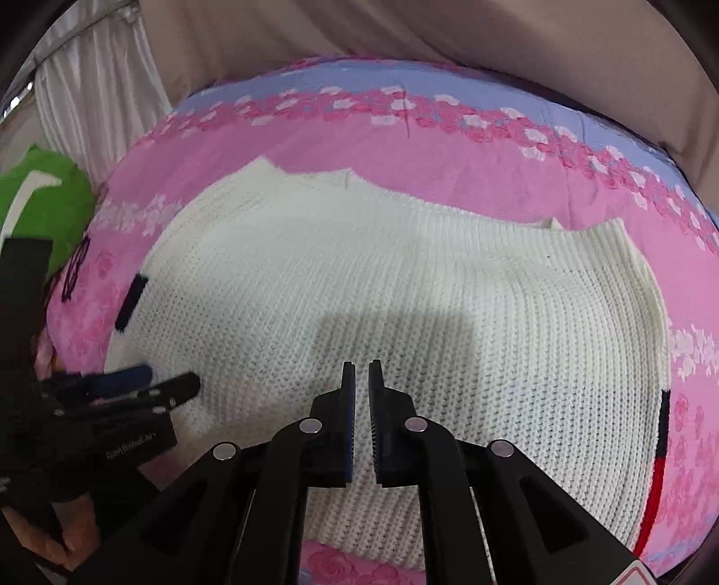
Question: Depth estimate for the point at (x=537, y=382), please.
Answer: 12.2 centimeters

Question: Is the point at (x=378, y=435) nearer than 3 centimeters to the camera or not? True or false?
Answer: false

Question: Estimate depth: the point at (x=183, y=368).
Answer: 15.4 centimeters

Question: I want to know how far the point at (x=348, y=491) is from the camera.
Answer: 11.3 centimeters

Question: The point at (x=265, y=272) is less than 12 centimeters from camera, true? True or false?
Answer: false

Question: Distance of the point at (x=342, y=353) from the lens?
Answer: 14.6 centimeters

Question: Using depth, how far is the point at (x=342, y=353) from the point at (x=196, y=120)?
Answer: 59.5 centimeters

